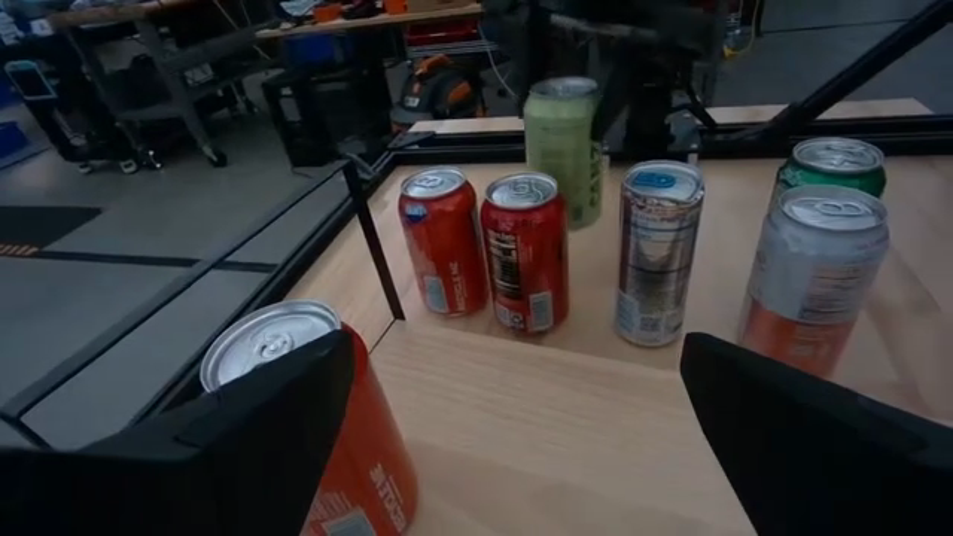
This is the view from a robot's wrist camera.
(1) If the image were flipped top-to-bottom, would the red Zero can at <524, 207> lie to the left or right of the silver-and-orange can at <825, 235>?
Solution: left
(2) Would pushing the silver-and-orange can at <825, 235> toward the red Zero can at <524, 207> send it rightward in this image?
Solution: no
(3) I want to add a text label beside the green can at <831, 161> on its side away from the gripper. Should it go to the right or left of the green can at <831, 161>?
Solution: right
